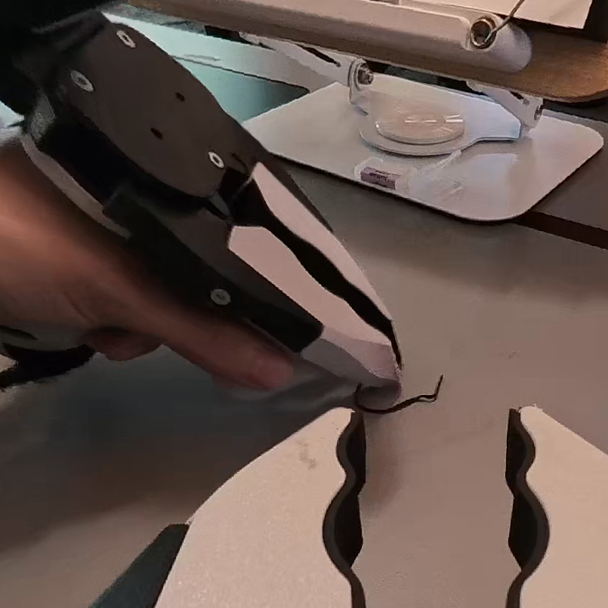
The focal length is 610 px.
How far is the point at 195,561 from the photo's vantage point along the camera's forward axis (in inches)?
3.36

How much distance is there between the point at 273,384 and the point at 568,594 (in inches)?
6.61

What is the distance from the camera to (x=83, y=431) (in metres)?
0.258

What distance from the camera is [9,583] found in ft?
0.665

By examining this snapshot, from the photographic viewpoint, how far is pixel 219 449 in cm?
24.0

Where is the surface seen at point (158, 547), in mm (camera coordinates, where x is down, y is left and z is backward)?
(36, 21, -89)

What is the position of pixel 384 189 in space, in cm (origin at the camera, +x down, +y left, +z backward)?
(-6.4, -5.2, -39.5)

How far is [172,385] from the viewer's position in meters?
0.276

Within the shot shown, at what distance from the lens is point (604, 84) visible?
26.5 cm

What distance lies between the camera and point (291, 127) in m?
0.486

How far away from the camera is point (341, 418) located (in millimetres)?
120

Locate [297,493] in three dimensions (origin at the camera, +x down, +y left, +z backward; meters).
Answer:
(0.031, 0.001, -0.098)

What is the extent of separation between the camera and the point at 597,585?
0.069 metres
